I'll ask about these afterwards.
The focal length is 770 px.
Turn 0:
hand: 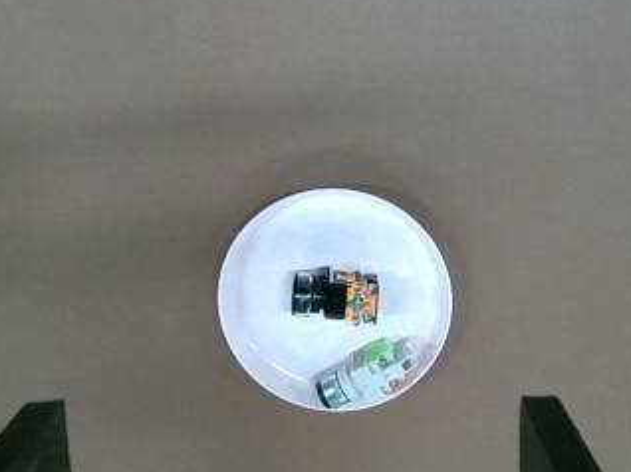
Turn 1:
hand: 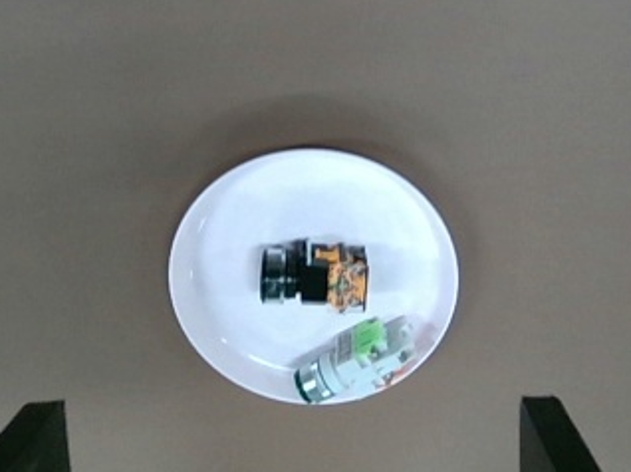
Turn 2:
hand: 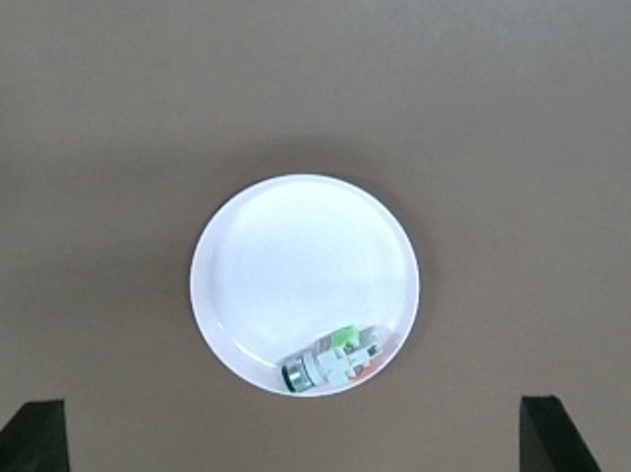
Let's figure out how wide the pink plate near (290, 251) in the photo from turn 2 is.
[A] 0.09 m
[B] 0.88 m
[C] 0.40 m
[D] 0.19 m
[D] 0.19 m
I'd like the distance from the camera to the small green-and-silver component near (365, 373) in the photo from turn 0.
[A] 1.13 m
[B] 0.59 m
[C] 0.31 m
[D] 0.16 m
[B] 0.59 m
